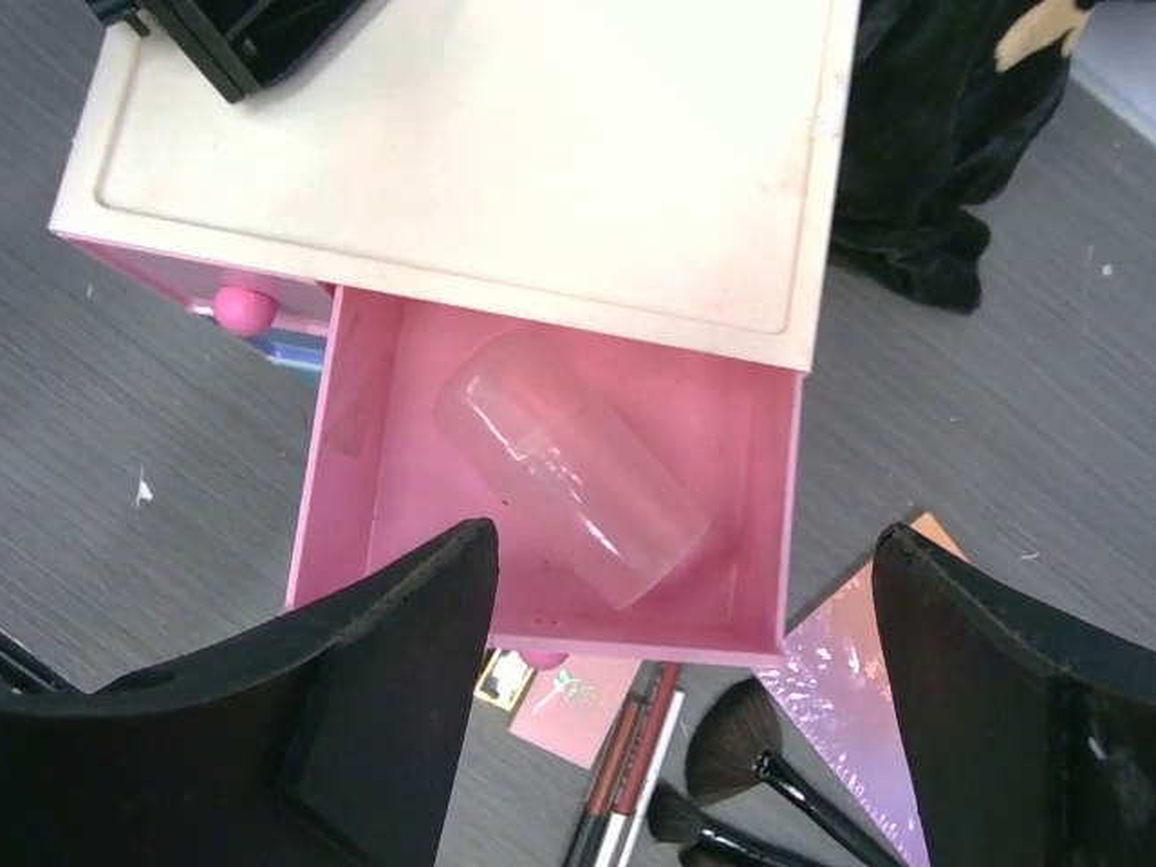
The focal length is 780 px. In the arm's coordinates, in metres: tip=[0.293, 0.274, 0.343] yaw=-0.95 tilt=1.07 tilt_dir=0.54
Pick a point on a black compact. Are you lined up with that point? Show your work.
Black compact: at (250, 40)
Spot straight below the gripper: (632, 562)
Gap right in the image: about -0.114 m
Gap up in the image: about 0.143 m
Image right, in the arm's axes = (cos(yaw), sin(yaw)) = (cos(-0.95), sin(-0.95)) = (0.582, -0.813)
Image up, in the arm's axes = (-sin(yaw), cos(yaw)) = (0.813, 0.582)
Move = gap right * image right + gap up * image up = -0.114 * (0.582, -0.813) + 0.143 * (0.813, 0.582) = (0.050, 0.176) m
Goal = tip + move = (0.293, 0.274) + (0.050, 0.176) = (0.343, 0.450) m
Distance to move = sqrt(0.050^2 + 0.176^2) = 0.183 m
Lined up (within 0.02 m)? 0.183 >= 0.02, so no
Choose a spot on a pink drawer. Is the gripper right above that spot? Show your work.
Pink drawer: at (707, 405)
Spot straight below the gripper: (632, 562)
Gap right in the image: about 0.032 m
Gap up in the image: about 0.064 m
Image right, in the arm's axes = (cos(yaw), sin(yaw)) = (cos(-0.95), sin(-0.95)) = (0.582, -0.813)
Image up, in the arm's axes = (-sin(yaw), cos(yaw)) = (0.813, 0.582)
Move = gap right * image right + gap up * image up = 0.032 * (0.582, -0.813) + 0.064 * (0.813, 0.582) = (0.071, 0.011) m
Goal = tip + move = (0.293, 0.274) + (0.071, 0.011) = (0.364, 0.285) m
Distance to move = sqrt(0.071^2 + 0.011^2) = 0.072 m
Lined up (within 0.02 m)? 0.072 >= 0.02, so no
